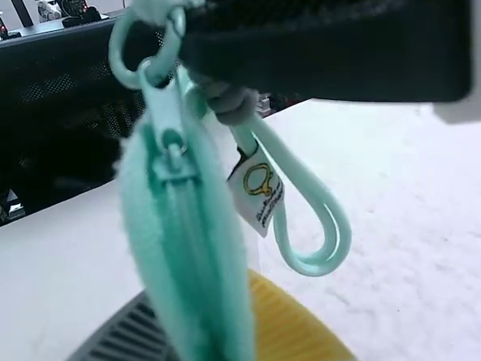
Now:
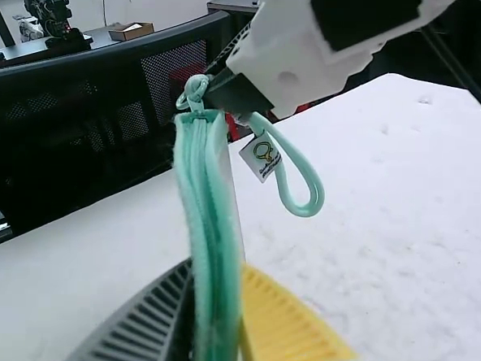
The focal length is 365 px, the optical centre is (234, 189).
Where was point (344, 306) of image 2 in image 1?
[374, 302]
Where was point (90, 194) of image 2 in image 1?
[106, 177]
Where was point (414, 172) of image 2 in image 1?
[452, 156]
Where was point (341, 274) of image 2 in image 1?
[370, 266]
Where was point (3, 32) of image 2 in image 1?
[21, 13]
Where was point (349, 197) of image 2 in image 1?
[379, 182]
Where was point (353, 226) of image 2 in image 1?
[383, 214]
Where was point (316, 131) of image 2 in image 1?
[342, 111]
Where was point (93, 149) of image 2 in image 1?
[108, 130]
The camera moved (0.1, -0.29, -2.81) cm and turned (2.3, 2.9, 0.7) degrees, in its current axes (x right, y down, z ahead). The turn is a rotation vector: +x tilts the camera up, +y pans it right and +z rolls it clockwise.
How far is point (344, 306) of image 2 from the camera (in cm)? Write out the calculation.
In image 1: (374, 302)
Lens distortion: small
Without the rotation = (374, 302) rotated by (-2.3, -2.9, -0.7) degrees = (356, 314)
Shift in x = 356 - 344 = 12 px
Pixels from centre = 356 - 234 = 122 px
Depth = (focal length × move right - pixels from centre × move ahead) / shift = (365 × 0.1 - 122 × (-2.81)) / 12 = (36.5 - (-342.82)) / 12 = 379.32 / 12 = 31.6 cm
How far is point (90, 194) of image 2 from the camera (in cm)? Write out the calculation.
In image 1: (106, 177)
Lens distortion: small
Without the rotation = (106, 177) rotated by (-2.3, -2.9, -0.7) degrees = (85, 193)
Shift in x = 85 - 90 = -5 px, too small to triangulate
Depth ≈ 68.7 cm
